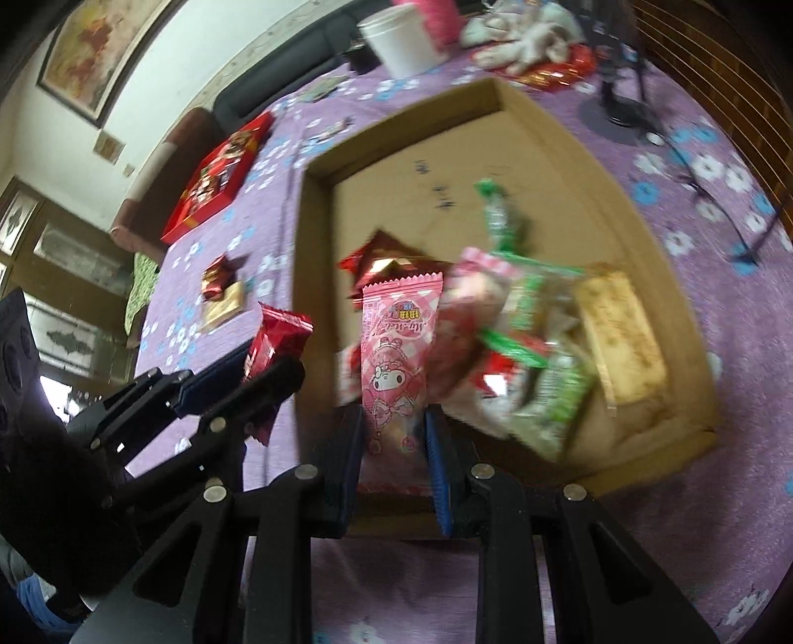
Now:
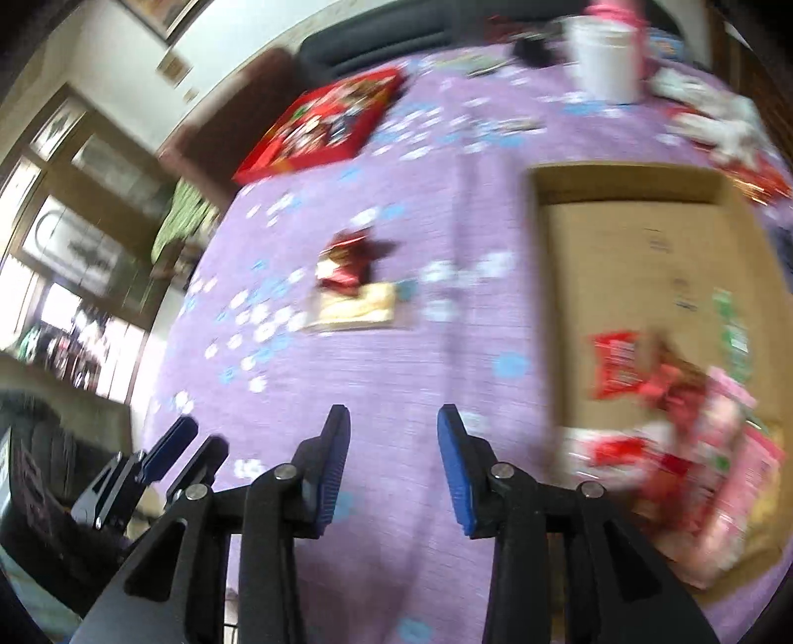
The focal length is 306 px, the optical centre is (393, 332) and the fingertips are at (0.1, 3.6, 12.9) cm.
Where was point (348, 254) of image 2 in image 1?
[216, 272]
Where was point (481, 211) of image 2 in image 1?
[294, 209]
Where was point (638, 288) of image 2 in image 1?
[398, 211]
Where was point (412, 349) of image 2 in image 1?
[250, 322]
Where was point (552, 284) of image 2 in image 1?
[324, 242]
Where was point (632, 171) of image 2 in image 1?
[389, 124]
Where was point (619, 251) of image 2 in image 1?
[383, 191]
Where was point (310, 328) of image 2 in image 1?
[203, 331]
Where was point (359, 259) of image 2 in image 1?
[222, 273]
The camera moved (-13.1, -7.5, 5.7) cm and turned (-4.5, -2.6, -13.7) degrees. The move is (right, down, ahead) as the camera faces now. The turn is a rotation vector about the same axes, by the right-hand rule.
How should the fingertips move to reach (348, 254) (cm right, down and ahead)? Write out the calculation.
In image 1: (216, 272)
Lens distortion: too large to triangulate
Estimated depth ≈ 25.6 cm
Right of the camera ≈ -3.9 cm
Down from the camera ≈ -6.8 cm
Offset = (right, down, depth) − fingertips = (-3.9, -6.8, 25.6) − (0.1, 3.6, 12.9) = (-4.0, -10.4, 12.7) cm
Between the fingers? no
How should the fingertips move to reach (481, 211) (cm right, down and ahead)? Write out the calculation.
In image 1: (294, 209)
Lens distortion: too large to triangulate
Estimated depth ≈ 23.4 cm
Right of the camera ≈ 7.4 cm
Down from the camera ≈ -10.2 cm
Offset = (right, down, depth) − fingertips = (7.4, -10.2, 23.4) − (0.1, 3.6, 12.9) = (7.3, -13.8, 10.5) cm
Between the fingers? no
